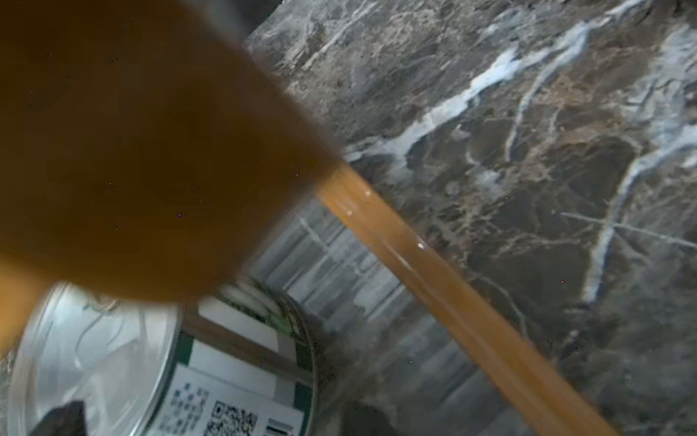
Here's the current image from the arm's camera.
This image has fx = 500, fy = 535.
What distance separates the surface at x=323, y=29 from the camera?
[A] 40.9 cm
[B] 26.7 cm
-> [B]
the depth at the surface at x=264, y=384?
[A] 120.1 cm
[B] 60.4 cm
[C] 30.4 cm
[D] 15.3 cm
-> [D]
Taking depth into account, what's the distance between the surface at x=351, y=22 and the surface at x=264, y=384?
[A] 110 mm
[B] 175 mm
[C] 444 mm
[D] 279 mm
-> [B]
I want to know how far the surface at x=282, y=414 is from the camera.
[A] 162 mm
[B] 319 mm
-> [A]
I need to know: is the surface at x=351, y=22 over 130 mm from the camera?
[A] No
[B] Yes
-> [B]
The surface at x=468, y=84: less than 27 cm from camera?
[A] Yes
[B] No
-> [A]
